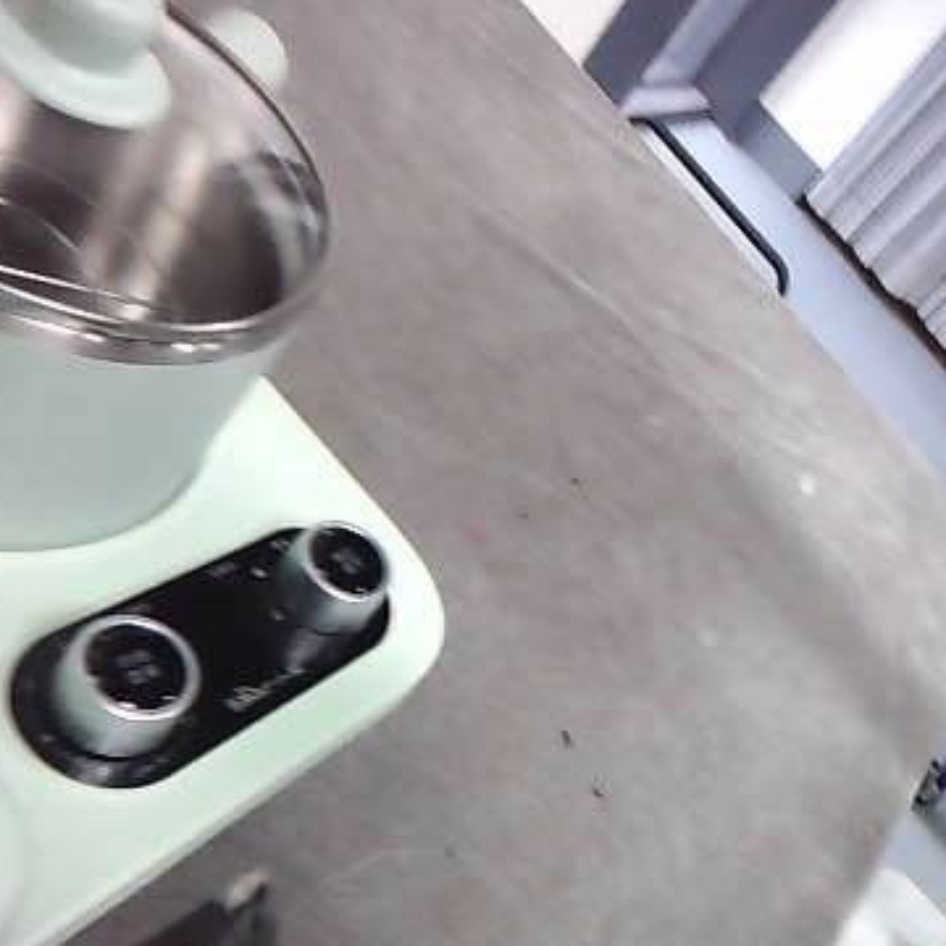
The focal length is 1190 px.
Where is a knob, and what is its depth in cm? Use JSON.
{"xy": [124, 679], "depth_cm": 31.2}
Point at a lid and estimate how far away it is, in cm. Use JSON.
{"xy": [61, 166], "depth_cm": 35.9}
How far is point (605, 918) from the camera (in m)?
0.47
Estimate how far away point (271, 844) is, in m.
0.39
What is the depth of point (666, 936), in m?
0.48
